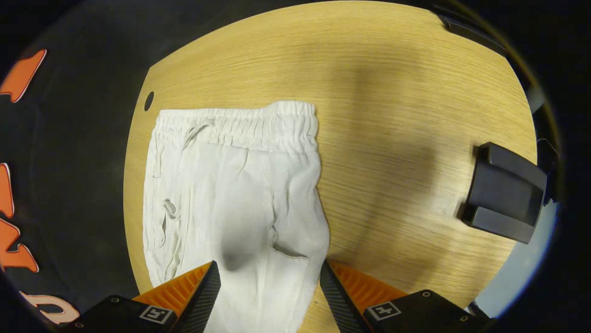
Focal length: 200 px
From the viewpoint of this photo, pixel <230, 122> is 19.0 cm away.
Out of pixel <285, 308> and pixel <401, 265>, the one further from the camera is pixel <285, 308>.
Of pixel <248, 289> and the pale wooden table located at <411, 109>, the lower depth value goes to the pale wooden table located at <411, 109>.
